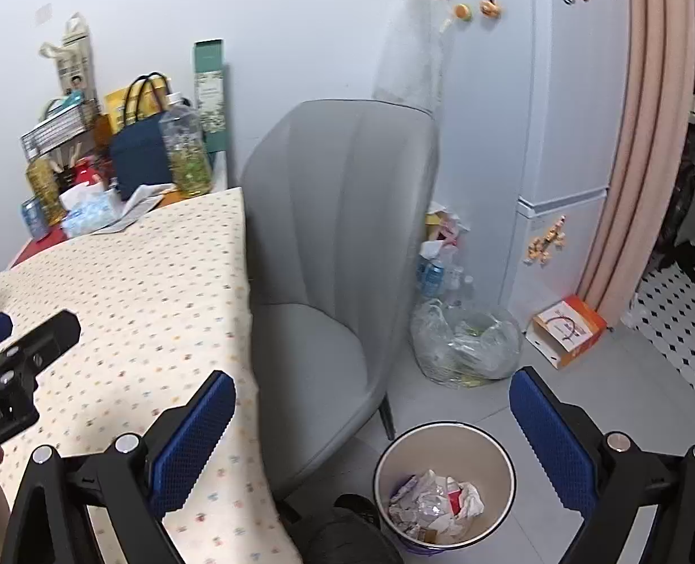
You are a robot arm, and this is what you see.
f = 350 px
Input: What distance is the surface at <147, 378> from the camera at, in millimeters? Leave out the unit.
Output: 320
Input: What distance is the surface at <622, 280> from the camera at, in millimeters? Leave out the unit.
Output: 981
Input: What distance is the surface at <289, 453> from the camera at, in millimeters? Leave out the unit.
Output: 544
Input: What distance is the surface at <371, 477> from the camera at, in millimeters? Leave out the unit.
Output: 880
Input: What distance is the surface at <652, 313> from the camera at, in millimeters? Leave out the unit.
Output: 1177
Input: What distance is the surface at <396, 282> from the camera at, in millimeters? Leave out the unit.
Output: 512
